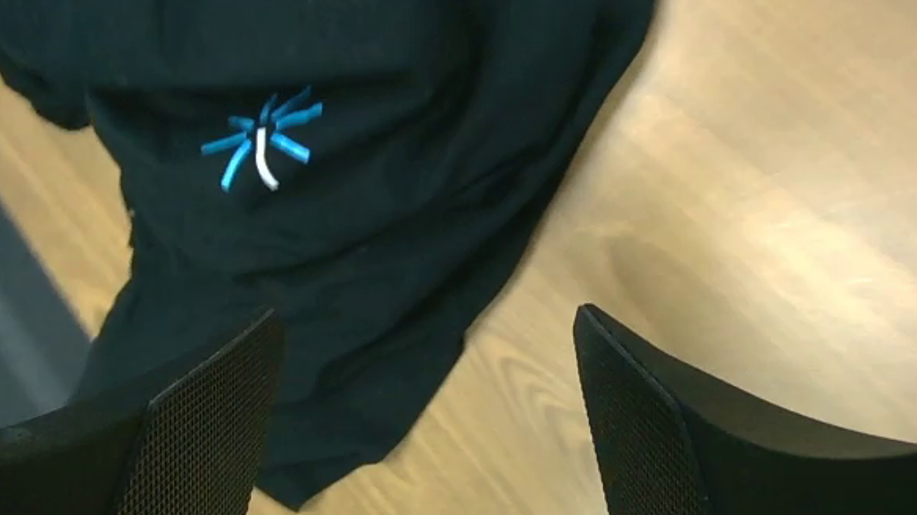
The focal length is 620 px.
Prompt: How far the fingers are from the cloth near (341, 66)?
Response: about 11.7 centimetres

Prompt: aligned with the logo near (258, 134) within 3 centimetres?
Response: no

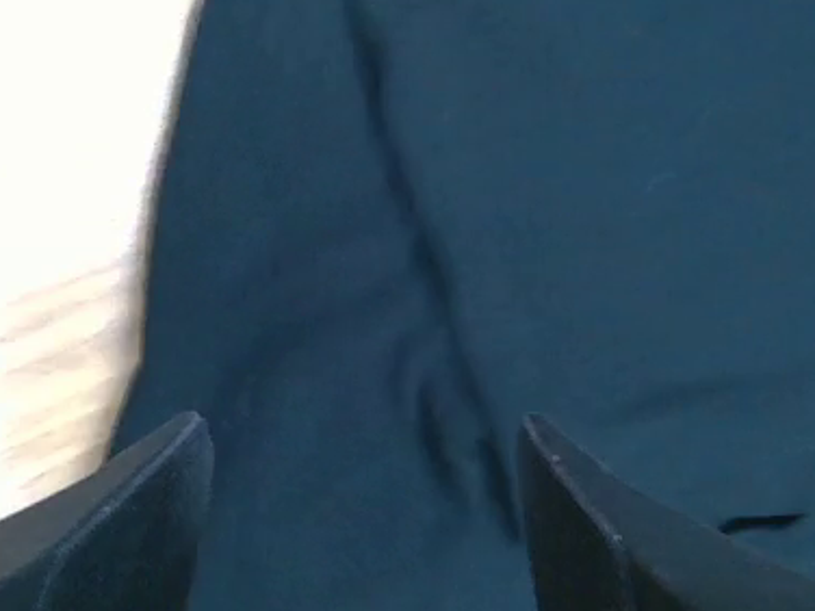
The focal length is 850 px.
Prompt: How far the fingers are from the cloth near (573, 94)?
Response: about 16.8 centimetres

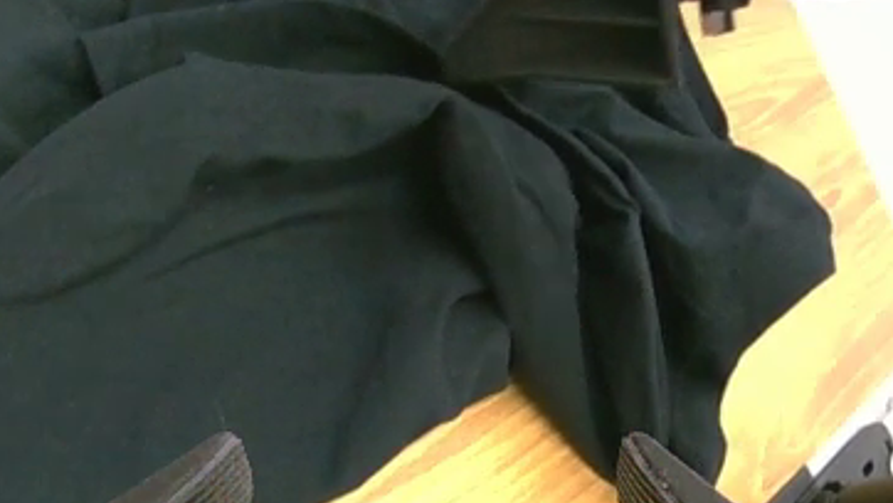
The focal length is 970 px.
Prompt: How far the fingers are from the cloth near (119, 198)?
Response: about 15.3 centimetres

